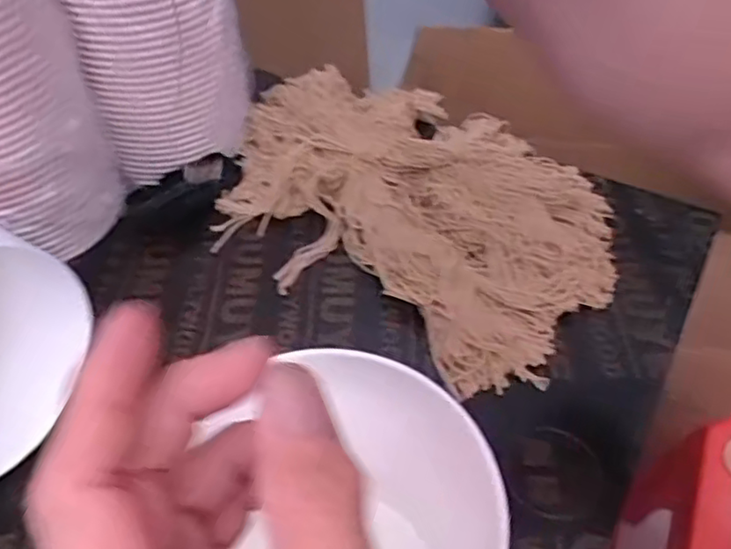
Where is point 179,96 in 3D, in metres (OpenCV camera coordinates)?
(-0.175, -0.167, 0.592)

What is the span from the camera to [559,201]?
1.897 ft

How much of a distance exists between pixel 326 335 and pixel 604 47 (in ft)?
1.011

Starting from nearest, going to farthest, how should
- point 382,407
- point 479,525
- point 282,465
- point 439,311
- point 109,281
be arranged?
point 282,465 → point 479,525 → point 382,407 → point 439,311 → point 109,281

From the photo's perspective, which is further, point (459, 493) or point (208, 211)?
point (208, 211)

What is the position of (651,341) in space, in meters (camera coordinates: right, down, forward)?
(0.221, 0.052, 0.504)

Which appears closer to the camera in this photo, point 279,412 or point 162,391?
point 279,412

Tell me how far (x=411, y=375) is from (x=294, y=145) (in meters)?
0.346

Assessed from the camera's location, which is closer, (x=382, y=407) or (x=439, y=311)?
(x=382, y=407)

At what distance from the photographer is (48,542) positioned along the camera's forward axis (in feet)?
0.490

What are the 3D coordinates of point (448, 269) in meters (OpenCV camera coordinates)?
(0.068, -0.004, 0.531)

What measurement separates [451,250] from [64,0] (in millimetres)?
375

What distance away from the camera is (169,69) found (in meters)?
0.571

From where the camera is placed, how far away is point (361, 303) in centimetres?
54.0

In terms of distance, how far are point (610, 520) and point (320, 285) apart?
27.7cm

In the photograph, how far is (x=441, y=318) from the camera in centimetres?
50.5

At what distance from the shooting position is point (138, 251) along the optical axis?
594 millimetres

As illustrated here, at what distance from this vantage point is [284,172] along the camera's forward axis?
1.932ft

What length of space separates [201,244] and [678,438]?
2.553 feet

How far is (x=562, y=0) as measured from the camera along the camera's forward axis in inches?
10.61

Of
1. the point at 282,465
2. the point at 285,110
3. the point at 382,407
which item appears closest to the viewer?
the point at 282,465

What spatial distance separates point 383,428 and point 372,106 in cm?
43.4

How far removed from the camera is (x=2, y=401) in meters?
0.464
